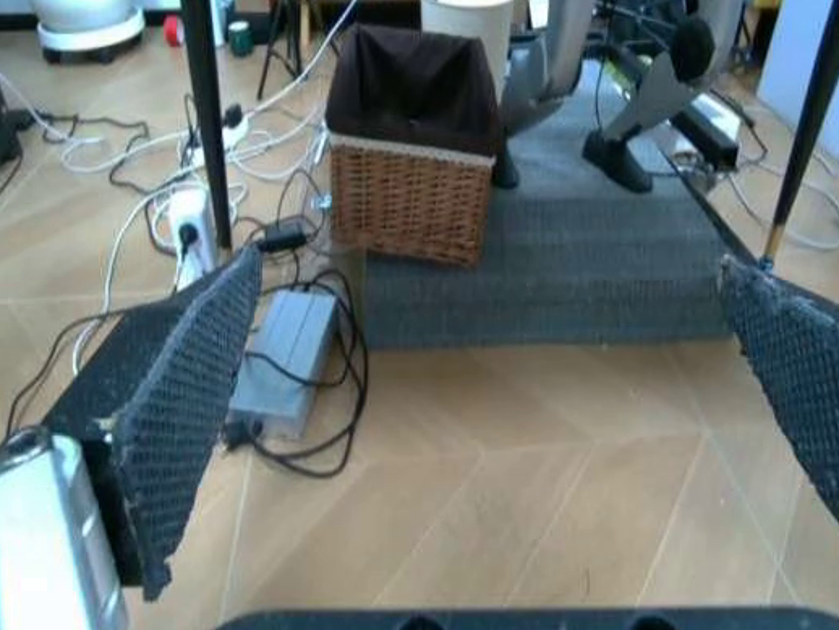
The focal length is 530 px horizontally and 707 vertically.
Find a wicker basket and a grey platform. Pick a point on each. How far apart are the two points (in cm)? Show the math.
Wicker basket: pixel (412, 201), depth ≈ 99.4 cm
Grey platform: pixel (588, 261), depth ≈ 107.8 cm
Gap across the image ≈ 37.0 cm
Depth gap = 107.8 − 99.4 = 8.4 cm
Distance = √(gap across the image² + depth gap²) = √(37.0² + 8.4²) = 37.9 cm
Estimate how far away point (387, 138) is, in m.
0.927
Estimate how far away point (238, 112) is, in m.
1.681
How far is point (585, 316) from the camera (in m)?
1.057
